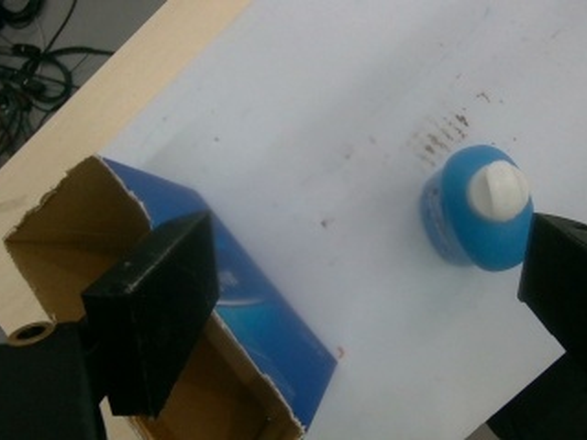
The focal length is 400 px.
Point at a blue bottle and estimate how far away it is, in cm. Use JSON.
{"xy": [477, 204], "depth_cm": 22.6}
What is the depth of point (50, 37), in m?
1.311
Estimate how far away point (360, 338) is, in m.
0.416
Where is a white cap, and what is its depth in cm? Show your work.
Location: (499, 187)
Endpoints: (477, 213), (518, 171)
Size in the image = √((518 − 477)² + (213 − 171)²) = 59 px
Physical size ≈ 3.1 cm
Distance = focal length × physical size ÷ size in the image = 400 × 3.1 ÷ 59 = 21.0 cm
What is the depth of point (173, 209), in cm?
33.4
